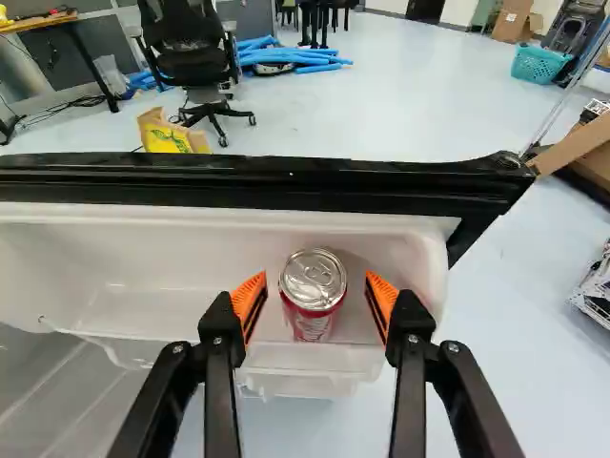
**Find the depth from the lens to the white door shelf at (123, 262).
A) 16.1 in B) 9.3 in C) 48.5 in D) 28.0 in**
B)

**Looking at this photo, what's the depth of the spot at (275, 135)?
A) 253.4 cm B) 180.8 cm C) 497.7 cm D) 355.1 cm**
B)

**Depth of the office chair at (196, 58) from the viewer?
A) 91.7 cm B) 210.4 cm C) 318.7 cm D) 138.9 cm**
D)

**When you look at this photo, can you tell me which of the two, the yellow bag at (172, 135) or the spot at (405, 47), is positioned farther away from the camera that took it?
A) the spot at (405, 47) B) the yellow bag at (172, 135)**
A)

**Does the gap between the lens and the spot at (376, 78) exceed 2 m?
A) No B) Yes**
B)

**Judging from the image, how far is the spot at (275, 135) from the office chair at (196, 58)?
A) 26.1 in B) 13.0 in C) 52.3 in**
A)

